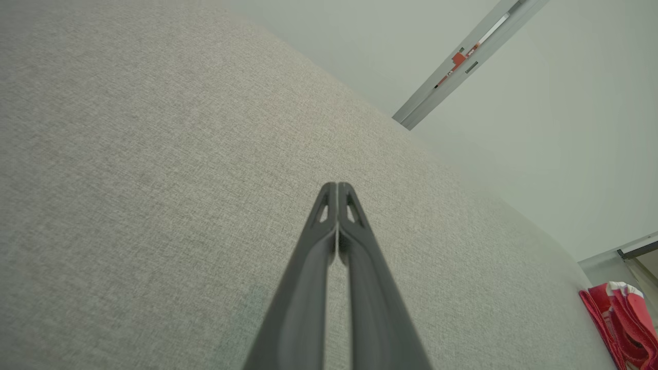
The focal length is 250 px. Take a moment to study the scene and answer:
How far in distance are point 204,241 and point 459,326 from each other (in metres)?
0.231

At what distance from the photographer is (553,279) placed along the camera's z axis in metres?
0.402

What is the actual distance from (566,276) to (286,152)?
57.3cm

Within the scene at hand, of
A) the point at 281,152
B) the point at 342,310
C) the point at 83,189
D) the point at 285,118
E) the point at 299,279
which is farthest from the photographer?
the point at 285,118

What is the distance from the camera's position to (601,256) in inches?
37.01

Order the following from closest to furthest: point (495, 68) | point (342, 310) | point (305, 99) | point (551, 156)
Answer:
point (342, 310)
point (305, 99)
point (495, 68)
point (551, 156)

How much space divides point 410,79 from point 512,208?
15.90 inches

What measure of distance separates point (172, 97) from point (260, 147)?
0.082m

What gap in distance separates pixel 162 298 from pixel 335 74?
2.263 ft

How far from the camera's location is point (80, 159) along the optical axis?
0.148 meters

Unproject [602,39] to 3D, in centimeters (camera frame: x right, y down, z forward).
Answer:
(62.8, -31.3, 53.5)

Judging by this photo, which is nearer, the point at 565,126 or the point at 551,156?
the point at 565,126

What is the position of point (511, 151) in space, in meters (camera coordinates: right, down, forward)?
(0.559, -0.076, 0.755)

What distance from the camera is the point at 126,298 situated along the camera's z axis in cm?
12.6

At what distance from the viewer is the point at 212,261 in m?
0.155

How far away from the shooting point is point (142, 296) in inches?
5.11

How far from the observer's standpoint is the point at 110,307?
0.121 m

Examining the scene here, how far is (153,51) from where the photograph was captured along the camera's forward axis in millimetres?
232

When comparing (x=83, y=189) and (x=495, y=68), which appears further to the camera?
(x=495, y=68)

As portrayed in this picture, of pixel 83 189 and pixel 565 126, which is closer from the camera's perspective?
pixel 83 189

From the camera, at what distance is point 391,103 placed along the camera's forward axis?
0.738m

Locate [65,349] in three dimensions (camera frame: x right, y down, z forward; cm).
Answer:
(-12.0, 7.9, 10.6)

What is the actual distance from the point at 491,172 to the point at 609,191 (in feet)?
1.245
